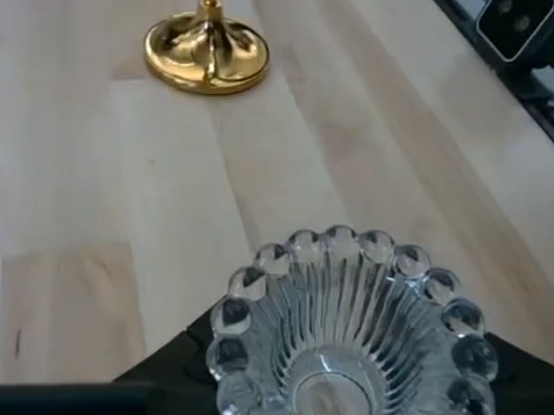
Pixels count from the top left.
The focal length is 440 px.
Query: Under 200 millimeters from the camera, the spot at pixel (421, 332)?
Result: Yes.
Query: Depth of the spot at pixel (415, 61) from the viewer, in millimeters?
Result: Approximately 312 millimeters.
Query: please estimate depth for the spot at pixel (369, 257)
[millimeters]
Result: Approximately 86 millimeters.
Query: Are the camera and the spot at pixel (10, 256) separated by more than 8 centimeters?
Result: Yes.
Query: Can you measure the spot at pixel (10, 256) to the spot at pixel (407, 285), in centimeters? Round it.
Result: Approximately 15 centimeters.
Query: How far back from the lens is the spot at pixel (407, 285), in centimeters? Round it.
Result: Approximately 8 centimeters.
